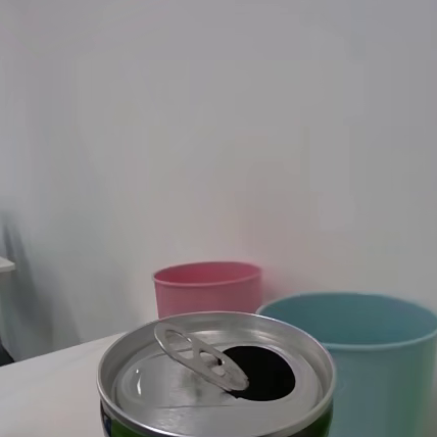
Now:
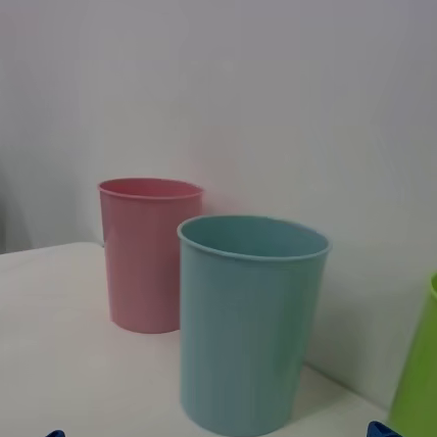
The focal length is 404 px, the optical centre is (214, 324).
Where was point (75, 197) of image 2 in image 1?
[124, 288]
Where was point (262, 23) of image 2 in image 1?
[312, 101]
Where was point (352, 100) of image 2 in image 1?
[427, 160]
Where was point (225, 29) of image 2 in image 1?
[271, 112]
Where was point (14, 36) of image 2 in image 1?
[64, 151]
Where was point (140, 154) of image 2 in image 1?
[189, 240]
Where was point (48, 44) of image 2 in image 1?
[95, 153]
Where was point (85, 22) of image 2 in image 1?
[129, 129]
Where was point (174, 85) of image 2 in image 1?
[220, 171]
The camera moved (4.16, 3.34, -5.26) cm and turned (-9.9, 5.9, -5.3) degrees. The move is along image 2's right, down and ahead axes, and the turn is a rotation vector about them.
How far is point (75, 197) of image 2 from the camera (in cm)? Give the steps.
Match in image 1: (124, 288)
Lens distortion: small
Corrected for the turn = (124, 288) rotated by (9.9, -5.9, 5.3) degrees = (83, 203)
Disparity in x = 83 - 75 = 8 px, too small to triangulate
Estimated depth ~ 108.2 cm
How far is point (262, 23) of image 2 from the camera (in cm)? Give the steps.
Match in image 1: (312, 101)
Lens distortion: too large to triangulate
Estimated depth ~ 52.2 cm
